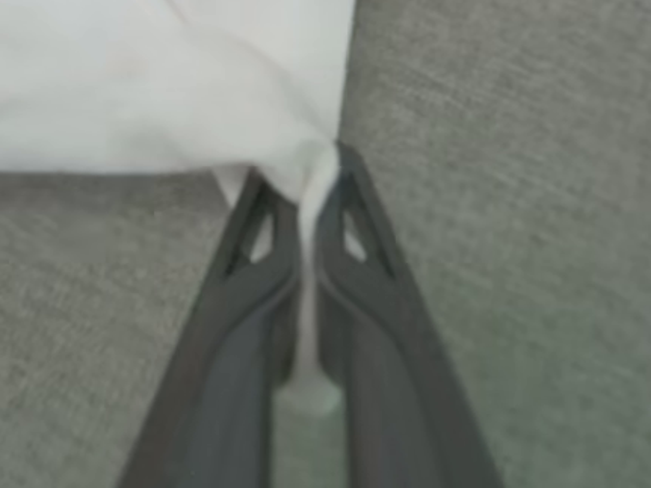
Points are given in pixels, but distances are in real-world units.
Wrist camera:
**distance from the spot at <64, 325> to the spot at <502, 435>? A rough figure will do.**
7 centimetres

**Along the viewing direction, how far away is the spot at <58, 440>? A rough figure will do.**
11 centimetres

**Let me check the distance from the spot at <11, 206> to the spot at <58, 440>. A rough figure will do.**
4 centimetres

**Length of the straight line joining the spot at <541, 325> and the spot at <23, 115>? A rough figure will do.**
9 centimetres

**Give me the depth of the spot at <502, 435>. A rough figure will do.**
12 centimetres

